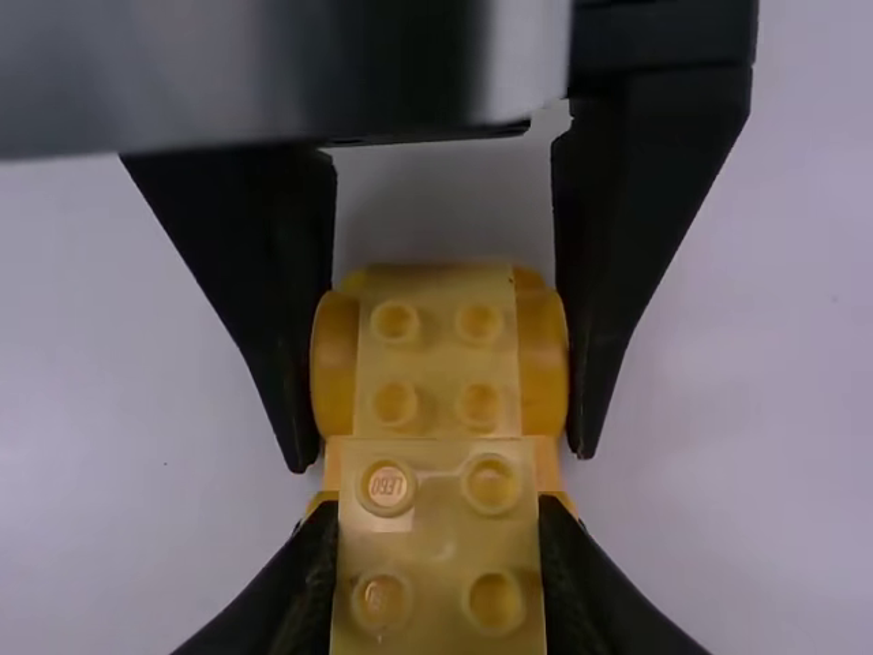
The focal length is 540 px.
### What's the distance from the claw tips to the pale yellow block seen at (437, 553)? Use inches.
Distance from the claw tips to the pale yellow block seen at (437, 553) is estimated at 0.5 inches.

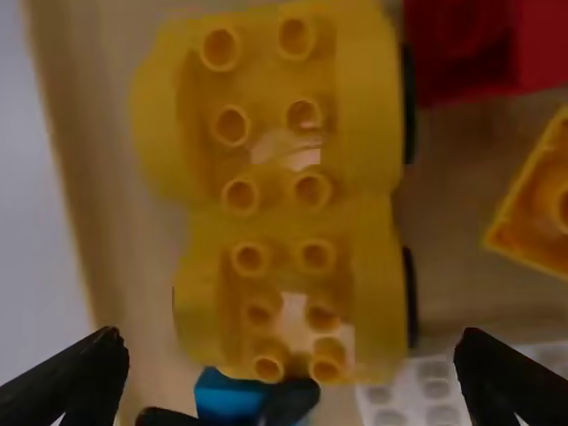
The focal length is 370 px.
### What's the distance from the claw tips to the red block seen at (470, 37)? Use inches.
Distance from the claw tips to the red block seen at (470, 37) is estimated at 3.2 inches.

